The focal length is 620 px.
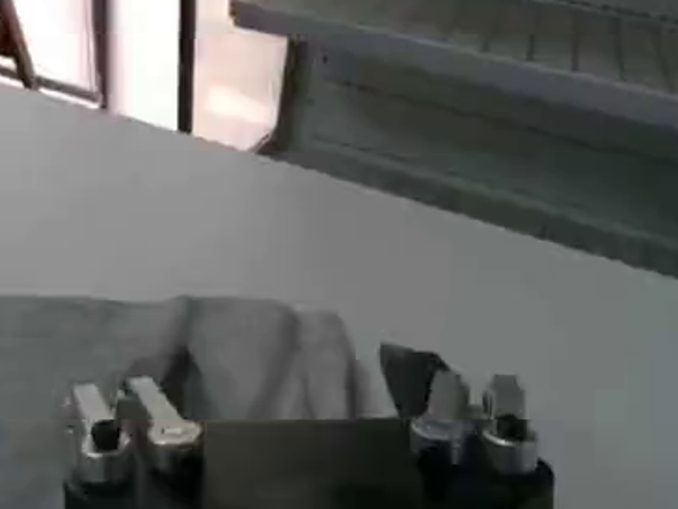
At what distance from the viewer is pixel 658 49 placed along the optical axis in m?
0.78

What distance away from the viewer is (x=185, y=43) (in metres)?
0.84

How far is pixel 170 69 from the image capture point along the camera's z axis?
167.9cm

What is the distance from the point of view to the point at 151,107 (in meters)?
1.77

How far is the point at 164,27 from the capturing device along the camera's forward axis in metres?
1.60

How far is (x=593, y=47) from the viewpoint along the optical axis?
764 millimetres

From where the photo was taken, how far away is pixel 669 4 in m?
0.97

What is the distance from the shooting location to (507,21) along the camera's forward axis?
0.77 metres
